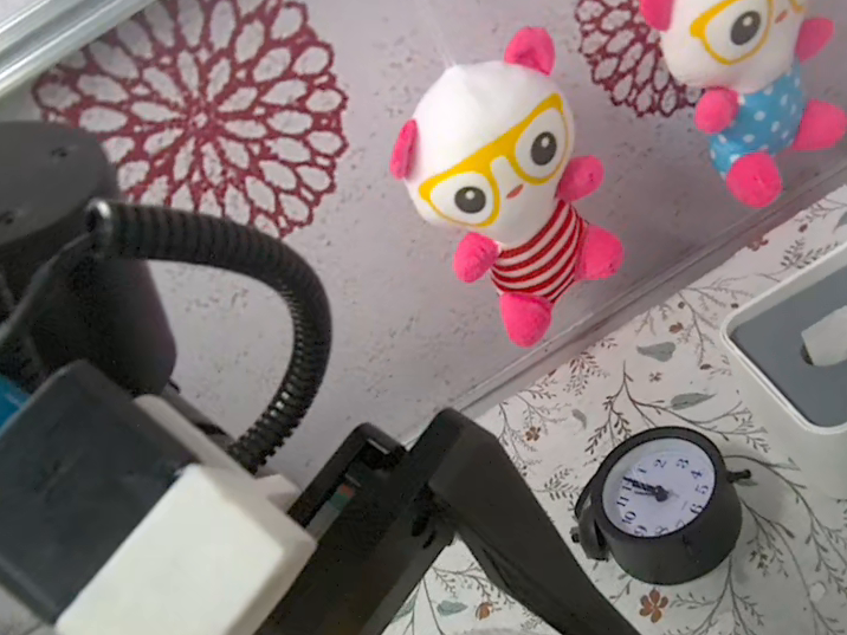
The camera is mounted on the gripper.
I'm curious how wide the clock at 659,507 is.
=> My estimate is 3.7 in.
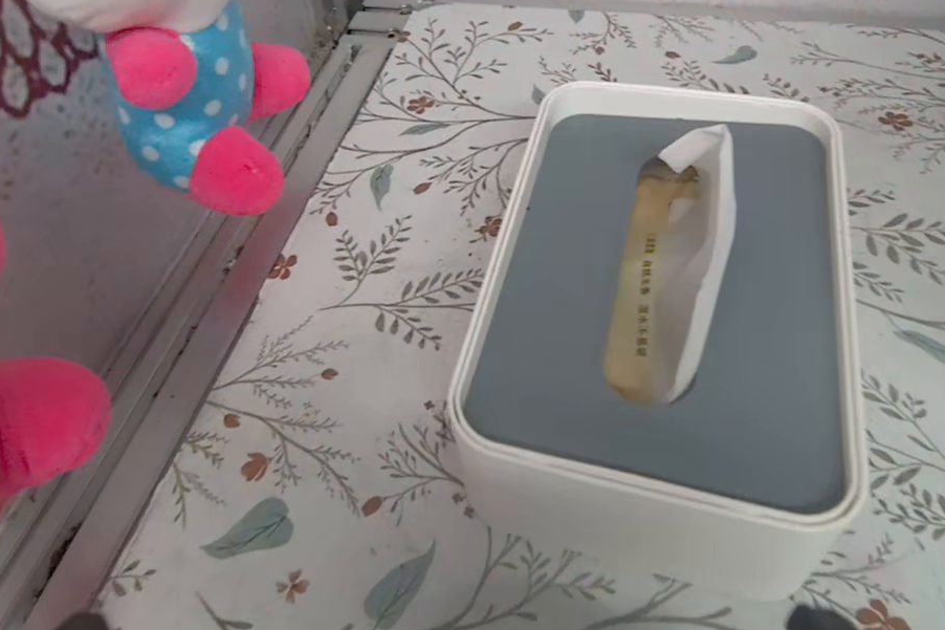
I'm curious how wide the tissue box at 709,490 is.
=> My estimate is 4.7 in.
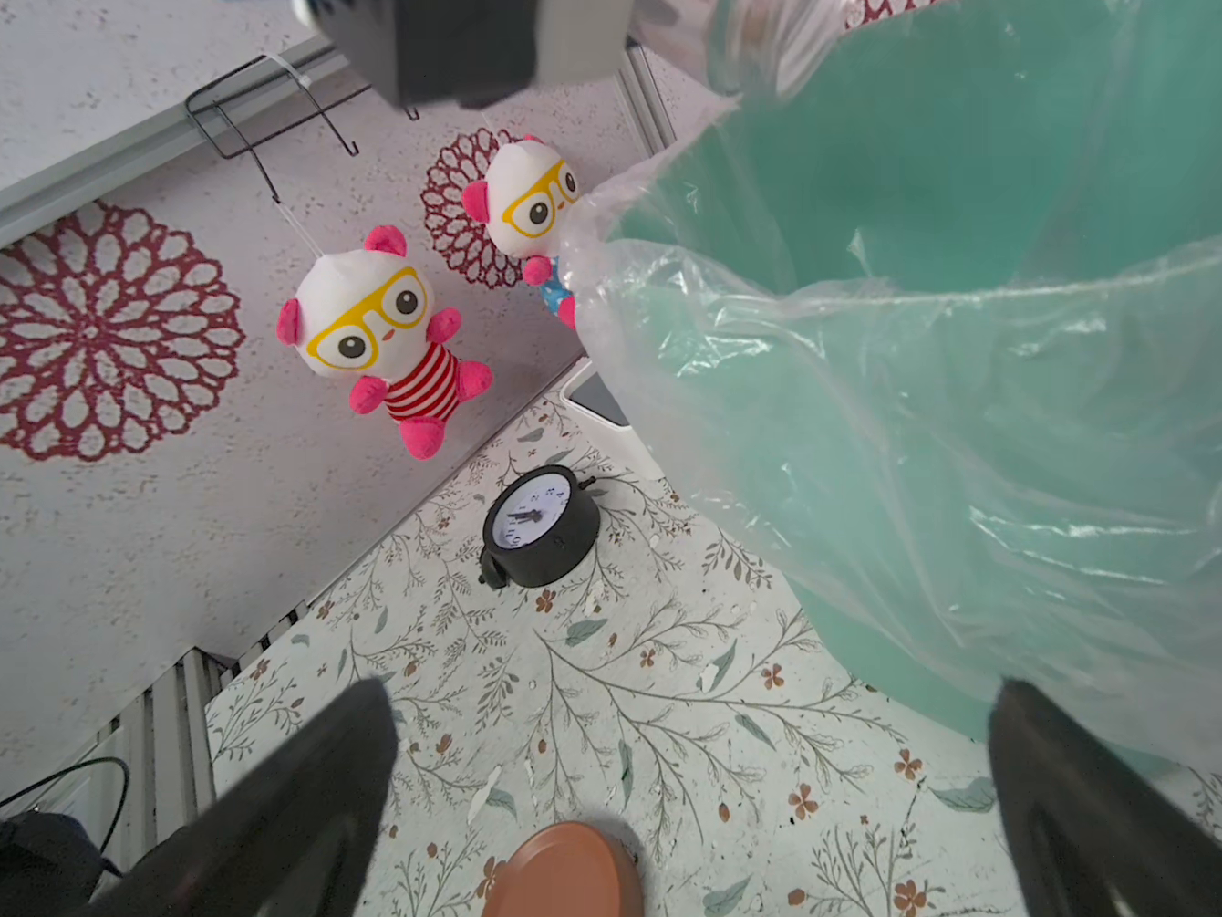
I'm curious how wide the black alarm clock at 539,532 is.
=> My estimate is 3.8 in.
